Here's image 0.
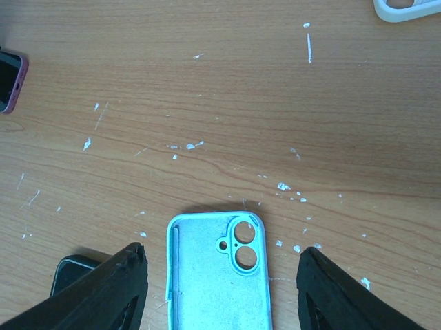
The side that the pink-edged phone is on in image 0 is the left.
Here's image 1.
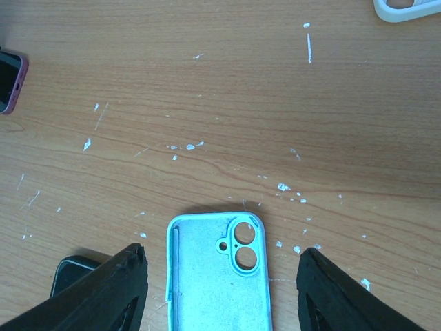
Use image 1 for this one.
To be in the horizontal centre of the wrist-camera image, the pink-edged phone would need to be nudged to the right.
